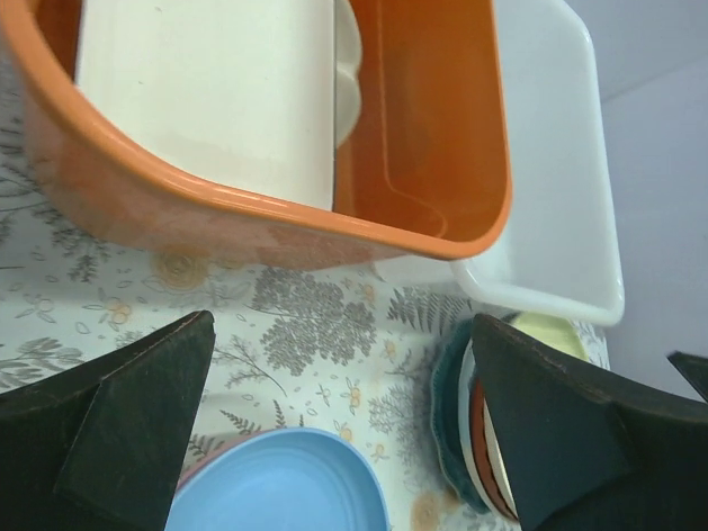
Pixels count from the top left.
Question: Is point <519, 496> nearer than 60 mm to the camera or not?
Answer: no

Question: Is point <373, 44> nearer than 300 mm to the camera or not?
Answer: no

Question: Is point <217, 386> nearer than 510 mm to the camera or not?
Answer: yes

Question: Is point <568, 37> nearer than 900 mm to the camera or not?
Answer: yes

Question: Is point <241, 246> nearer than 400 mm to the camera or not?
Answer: yes

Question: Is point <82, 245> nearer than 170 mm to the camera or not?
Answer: no

